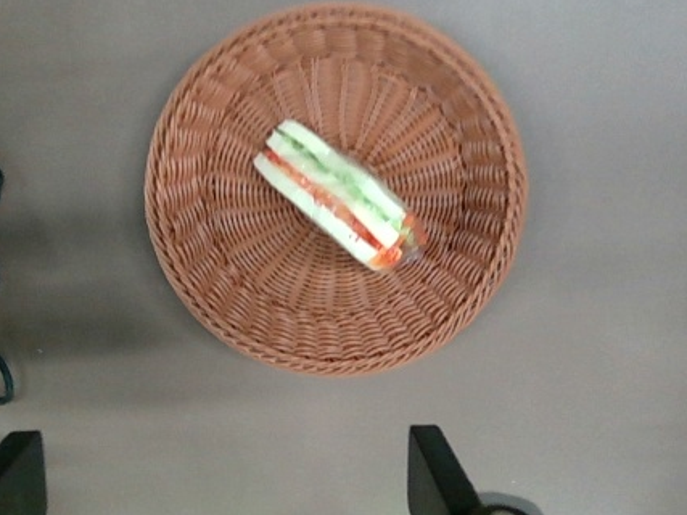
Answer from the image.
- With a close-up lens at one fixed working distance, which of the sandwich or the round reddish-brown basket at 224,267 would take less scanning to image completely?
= the sandwich
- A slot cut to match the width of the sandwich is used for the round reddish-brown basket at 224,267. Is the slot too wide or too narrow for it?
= too narrow
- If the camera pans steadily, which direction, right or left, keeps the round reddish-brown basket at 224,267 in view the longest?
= left
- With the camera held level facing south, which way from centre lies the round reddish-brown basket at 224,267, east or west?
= east
